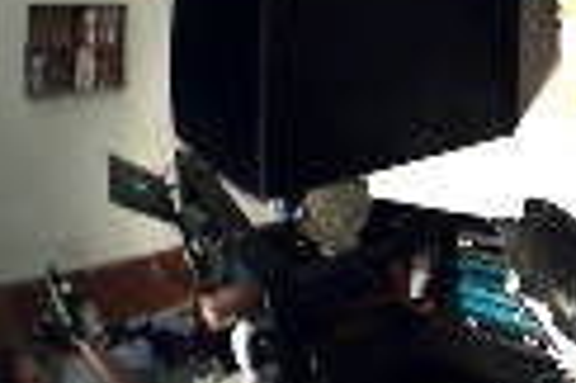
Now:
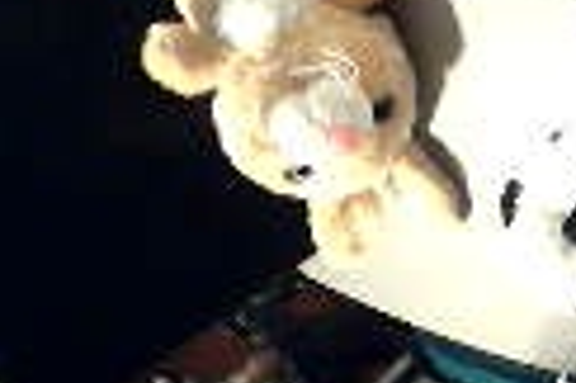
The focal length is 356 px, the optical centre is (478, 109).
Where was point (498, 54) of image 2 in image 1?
out of view
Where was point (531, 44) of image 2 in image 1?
out of view
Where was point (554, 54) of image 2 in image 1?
out of view
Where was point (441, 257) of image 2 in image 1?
out of view
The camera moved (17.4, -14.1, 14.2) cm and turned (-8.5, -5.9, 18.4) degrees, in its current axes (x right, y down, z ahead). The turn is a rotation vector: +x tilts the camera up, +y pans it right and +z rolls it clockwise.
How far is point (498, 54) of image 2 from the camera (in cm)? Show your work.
Match in image 1: out of view, so can't triangulate
Estimated depth ≈ 12.6 cm
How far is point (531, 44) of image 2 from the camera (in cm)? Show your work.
Match in image 1: out of view, so can't triangulate
Estimated depth ≈ 11.7 cm
